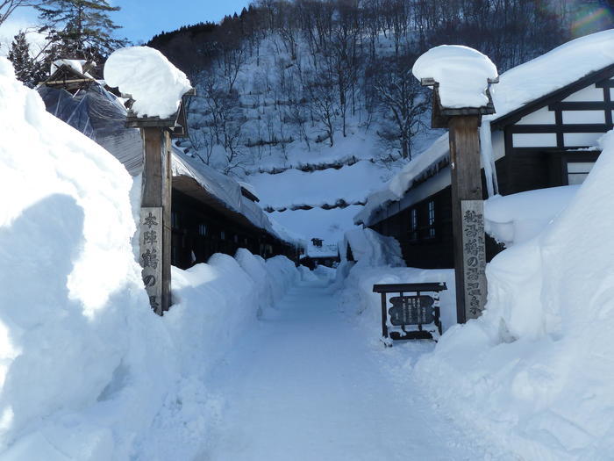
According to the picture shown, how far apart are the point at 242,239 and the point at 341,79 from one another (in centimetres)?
4317

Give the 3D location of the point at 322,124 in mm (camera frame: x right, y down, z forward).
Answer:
(1997, -13806, 56344)

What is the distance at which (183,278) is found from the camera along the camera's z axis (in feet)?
24.1

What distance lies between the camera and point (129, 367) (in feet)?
13.6

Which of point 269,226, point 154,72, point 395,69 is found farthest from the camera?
point 395,69

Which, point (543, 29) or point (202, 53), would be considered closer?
point (543, 29)

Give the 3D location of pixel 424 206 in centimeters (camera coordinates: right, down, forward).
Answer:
(366, -74, 1353)

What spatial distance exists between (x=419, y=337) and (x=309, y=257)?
34.7 metres

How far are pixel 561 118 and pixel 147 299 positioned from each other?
363 inches

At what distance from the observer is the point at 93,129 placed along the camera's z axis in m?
10.4

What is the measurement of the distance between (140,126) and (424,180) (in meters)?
7.66

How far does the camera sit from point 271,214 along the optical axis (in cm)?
4494

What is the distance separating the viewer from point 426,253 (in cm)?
1330

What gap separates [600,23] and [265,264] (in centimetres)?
4759

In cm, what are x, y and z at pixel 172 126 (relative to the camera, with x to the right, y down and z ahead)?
(-209, -161, 672)

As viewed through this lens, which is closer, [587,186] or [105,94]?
[587,186]

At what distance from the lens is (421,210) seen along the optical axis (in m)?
13.9

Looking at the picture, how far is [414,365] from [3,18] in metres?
18.7

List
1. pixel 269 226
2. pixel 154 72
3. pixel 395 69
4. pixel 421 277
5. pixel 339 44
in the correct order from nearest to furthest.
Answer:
pixel 154 72, pixel 421 277, pixel 269 226, pixel 395 69, pixel 339 44

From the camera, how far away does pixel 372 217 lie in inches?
854

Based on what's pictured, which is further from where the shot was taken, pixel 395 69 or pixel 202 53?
pixel 202 53

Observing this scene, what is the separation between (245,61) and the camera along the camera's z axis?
66875 mm

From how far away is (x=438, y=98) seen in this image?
23.2ft
